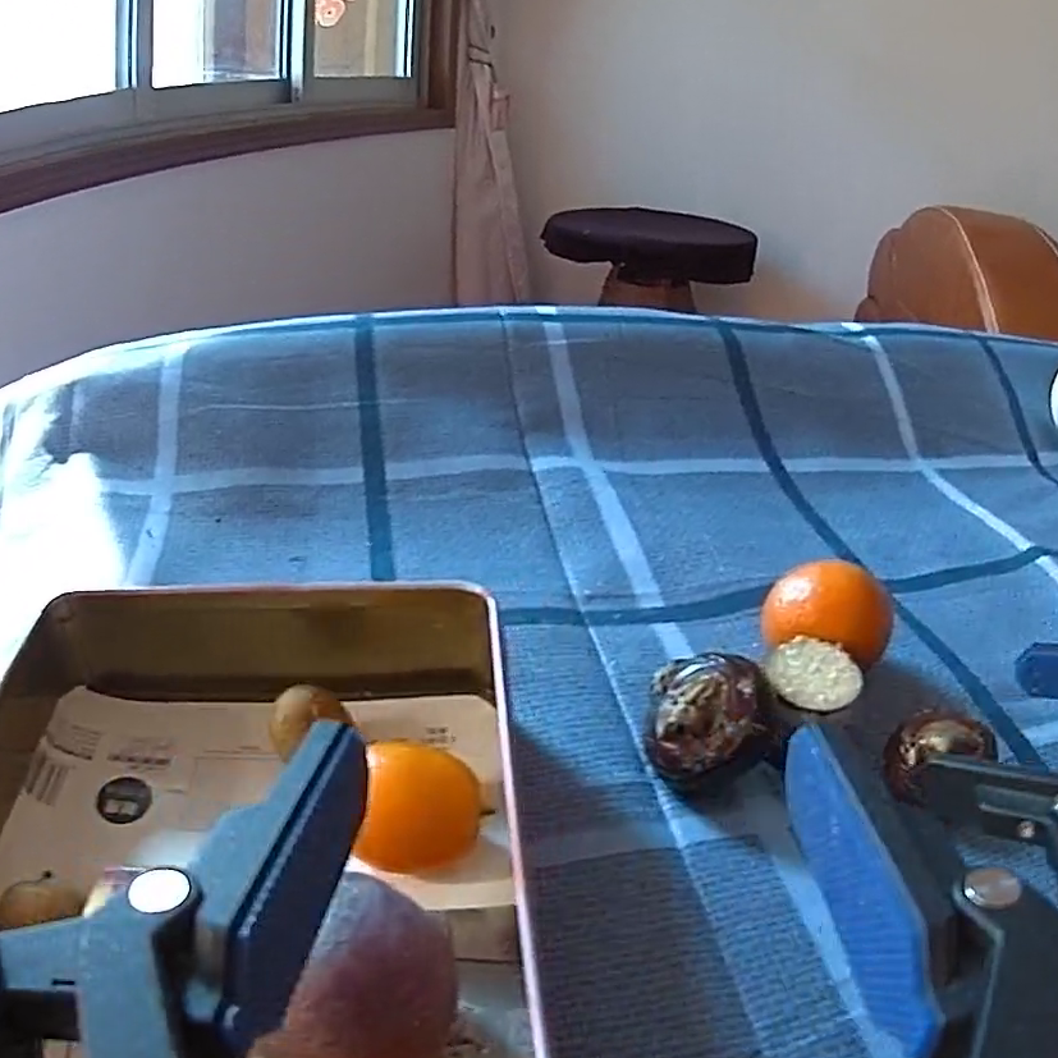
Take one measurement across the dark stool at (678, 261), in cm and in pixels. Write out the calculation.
Real size ≈ 56.7 cm
Opposite edges: (545, 247), (752, 269)
Apparent size = √((752 − 545)² + (269 − 247)²) = 208 px
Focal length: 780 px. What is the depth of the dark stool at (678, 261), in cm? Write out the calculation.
Distance = focal length × real size / apparent size = 780 × 56.7 / 208 = 212.6 cm
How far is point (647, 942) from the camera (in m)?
0.183
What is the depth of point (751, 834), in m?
0.216
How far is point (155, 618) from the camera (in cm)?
22.5
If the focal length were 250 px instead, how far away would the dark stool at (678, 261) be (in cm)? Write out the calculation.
Distance = focal length × real size / apparent size = 250 × 56.7 / 208 = 68.1 cm
